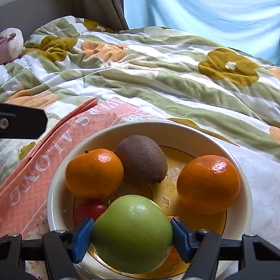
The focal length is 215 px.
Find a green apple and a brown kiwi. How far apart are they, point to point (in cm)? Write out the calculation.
Green apple: at (132, 234), depth ≈ 10.9 cm
Brown kiwi: at (142, 159), depth ≈ 21.5 cm
Offset in the image plane ≈ 4.6 cm
Depth offset = 21.5 - 10.9 = 10.6 cm
Distance = √(offset in the image plane² + depth offset²) = √(4.6² + 10.6²) = 11.6 cm
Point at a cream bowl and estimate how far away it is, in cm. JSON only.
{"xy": [243, 180], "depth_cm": 19.5}
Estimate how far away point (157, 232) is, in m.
0.112
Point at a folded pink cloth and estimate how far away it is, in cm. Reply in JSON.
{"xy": [21, 189], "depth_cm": 24.0}
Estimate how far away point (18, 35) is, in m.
0.754
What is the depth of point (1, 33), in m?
0.726
